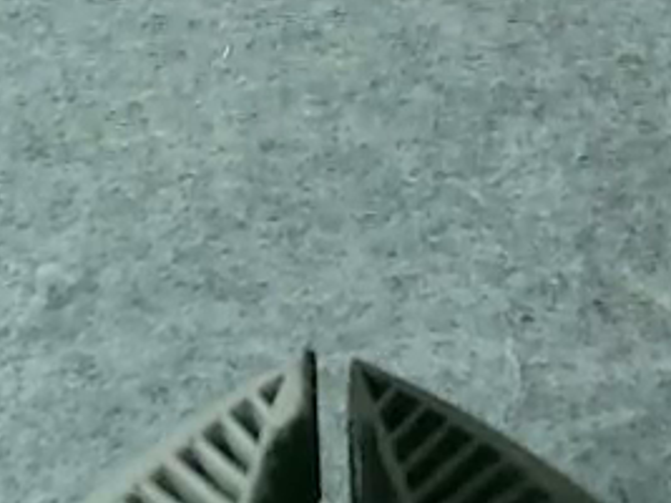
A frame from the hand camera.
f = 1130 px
Estimate the distance between the camera and the bare grey felt mat seen at (x=649, y=38). (in mm) Answer in a sentence.
The bare grey felt mat seen at (x=649, y=38) sits about 289mm away.

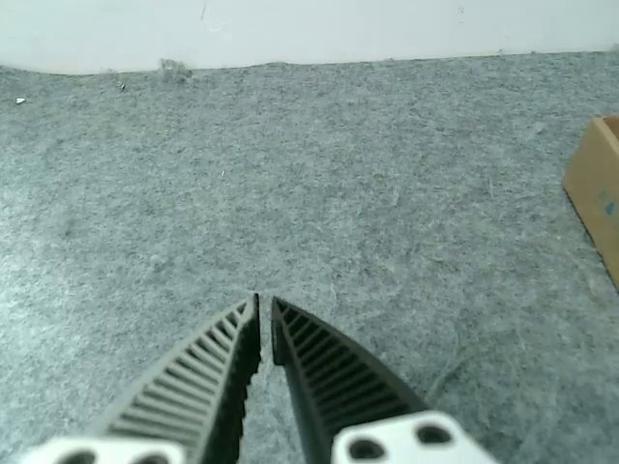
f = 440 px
Estimate the distance between the camera and the box seen at (x=596, y=185). (in mm) Tell me briefly.
The box seen at (x=596, y=185) sits about 236mm away.

